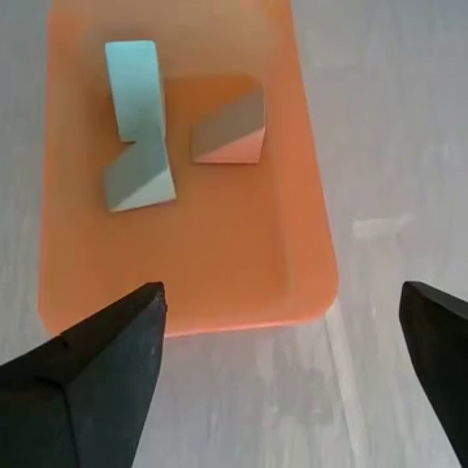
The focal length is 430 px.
1. To push the tan-and-orange block at pixel (228, 137) closer to the light-blue block at pixel (131, 53), which way in the camera image should the gripper shove it, left or right?
Left.
2. Suppose a robot labels objects in order along a horizontal pass, and the tan-and-orange block at pixel (228, 137) gets a later label than the light-blue block at pixel (131, 53). Did it start at the left or right?
Left.
